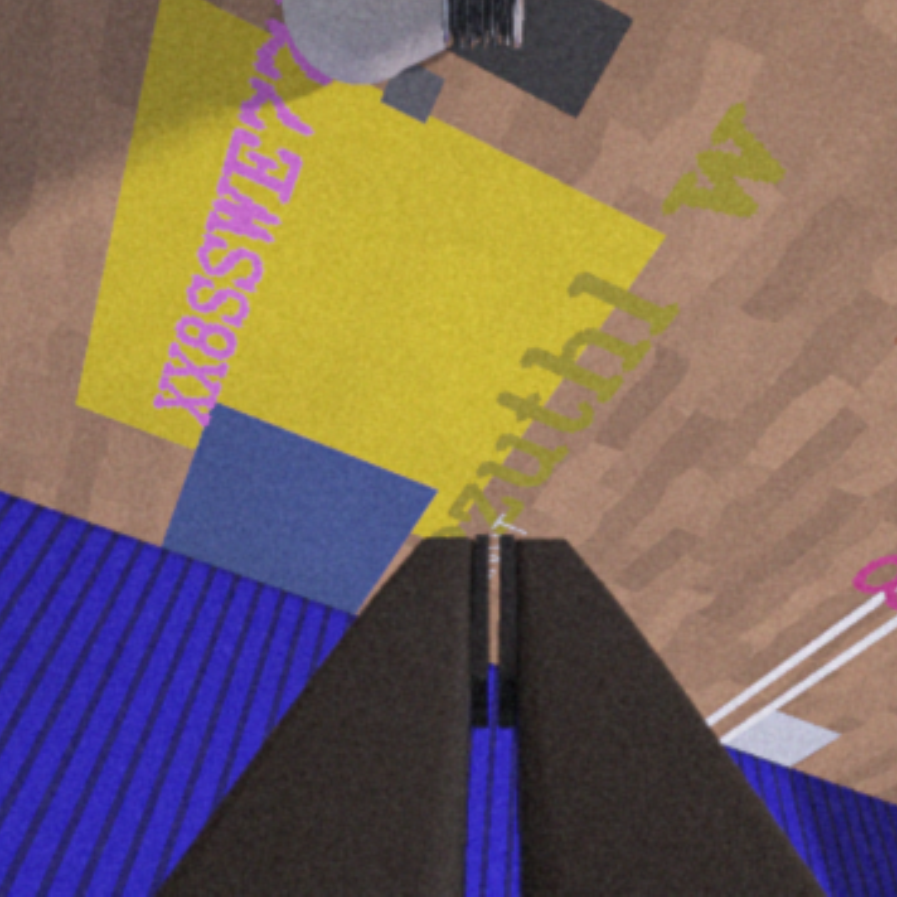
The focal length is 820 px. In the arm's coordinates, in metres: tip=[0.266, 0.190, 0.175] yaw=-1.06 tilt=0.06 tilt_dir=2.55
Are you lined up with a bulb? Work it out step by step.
Bulb: pixel (389, 3)
Where the gripper would land: (525, 161)
Gap right in the image ≈ -0.023 m
Gap up in the image ≈ 0.038 m
Image right, in the arm's axes = (cos(yaw), sin(yaw)) = (cos(-1.06), sin(-1.06)) = (0.489, -0.872)
Image up, in the arm's axes = (-sin(yaw), cos(yaw)) = (0.872, 0.489)
Move = gap right · image right + gap up · image up = -0.023 · (0.489, -0.872) + 0.038 · (0.872, 0.489) = (0.022, 0.039) m
New position = tip + move = (0.266, 0.190) + (0.022, 0.039) = (0.288, 0.229) m
Length of the move = √(0.022² + 0.039²) = 0.045 m
Lined up (within 0.02 m)? 0.045 ≥ 0.02, so no
